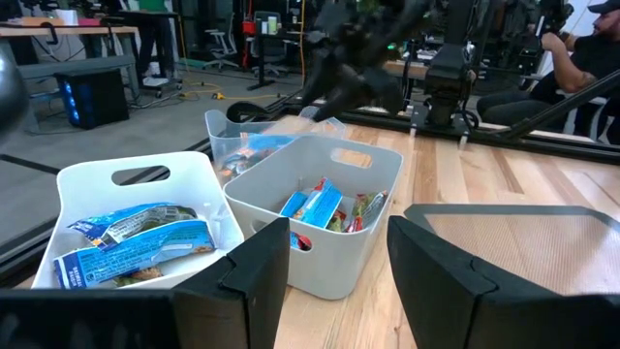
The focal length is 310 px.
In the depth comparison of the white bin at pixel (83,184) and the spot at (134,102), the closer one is the white bin at pixel (83,184).
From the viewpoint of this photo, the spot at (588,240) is 39 cm away.
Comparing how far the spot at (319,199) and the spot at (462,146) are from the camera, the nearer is the spot at (319,199).
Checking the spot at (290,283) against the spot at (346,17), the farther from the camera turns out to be the spot at (346,17).
